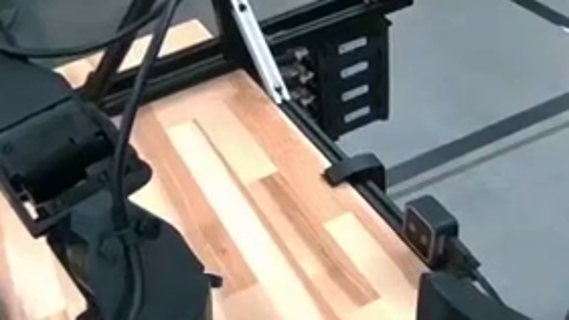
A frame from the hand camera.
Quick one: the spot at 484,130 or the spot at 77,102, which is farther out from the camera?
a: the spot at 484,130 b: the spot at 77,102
a
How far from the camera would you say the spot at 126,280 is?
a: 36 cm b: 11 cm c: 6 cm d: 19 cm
a
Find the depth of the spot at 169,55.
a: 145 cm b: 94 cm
b
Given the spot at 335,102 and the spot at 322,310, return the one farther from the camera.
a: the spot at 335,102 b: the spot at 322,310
a
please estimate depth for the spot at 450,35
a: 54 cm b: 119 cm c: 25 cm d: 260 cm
d
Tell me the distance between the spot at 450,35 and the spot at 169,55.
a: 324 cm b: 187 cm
b
